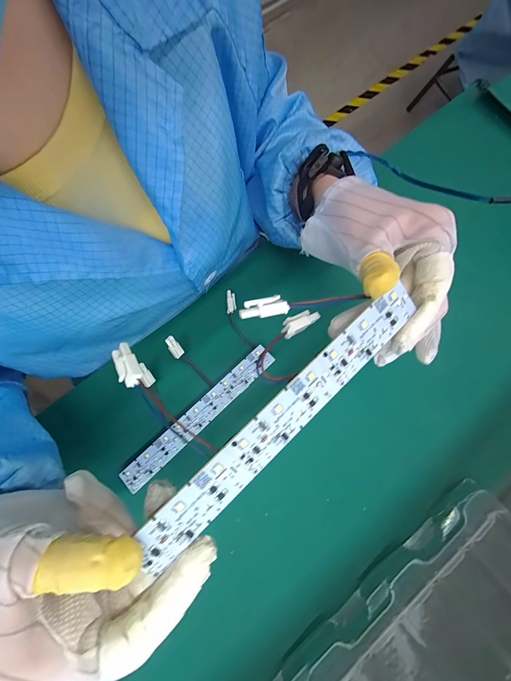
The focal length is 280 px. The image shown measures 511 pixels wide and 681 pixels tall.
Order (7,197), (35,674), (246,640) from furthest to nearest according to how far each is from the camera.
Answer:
(246,640) → (7,197) → (35,674)

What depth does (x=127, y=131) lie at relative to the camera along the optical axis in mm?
151

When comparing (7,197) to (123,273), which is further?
(123,273)

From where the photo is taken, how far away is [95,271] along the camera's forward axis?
186 millimetres

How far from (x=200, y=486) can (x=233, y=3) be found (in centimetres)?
30.4

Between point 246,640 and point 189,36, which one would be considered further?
point 246,640

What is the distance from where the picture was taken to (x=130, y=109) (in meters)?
0.147

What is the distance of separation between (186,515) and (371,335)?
13.0 centimetres

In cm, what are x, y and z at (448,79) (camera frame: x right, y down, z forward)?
(81.8, -111.1, 120.8)

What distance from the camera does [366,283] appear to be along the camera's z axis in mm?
146

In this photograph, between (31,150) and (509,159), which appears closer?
(31,150)

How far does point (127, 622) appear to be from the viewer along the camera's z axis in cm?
12.1

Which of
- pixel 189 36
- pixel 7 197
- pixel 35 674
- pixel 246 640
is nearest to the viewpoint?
pixel 35 674

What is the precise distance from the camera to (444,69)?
4.014 ft

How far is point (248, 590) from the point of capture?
1.417ft

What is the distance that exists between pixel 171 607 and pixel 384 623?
8.99 inches

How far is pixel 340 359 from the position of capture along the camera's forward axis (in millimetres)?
150

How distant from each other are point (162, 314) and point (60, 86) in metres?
0.198

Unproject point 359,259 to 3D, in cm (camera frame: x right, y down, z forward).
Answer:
(6.3, -4.9, 17.2)

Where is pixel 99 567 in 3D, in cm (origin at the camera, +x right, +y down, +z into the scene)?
(-6.4, 9.3, 11.6)

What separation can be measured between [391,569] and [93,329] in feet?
1.096

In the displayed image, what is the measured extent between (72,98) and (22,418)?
220 millimetres

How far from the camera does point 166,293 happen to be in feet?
0.812
